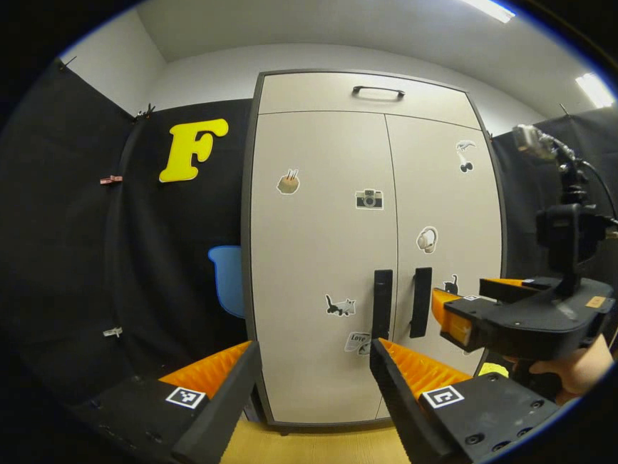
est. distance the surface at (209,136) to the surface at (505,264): 108.2 centimeters
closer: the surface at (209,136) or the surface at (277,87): the surface at (277,87)
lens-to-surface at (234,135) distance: 82.2 centimeters
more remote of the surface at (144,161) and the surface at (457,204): the surface at (144,161)
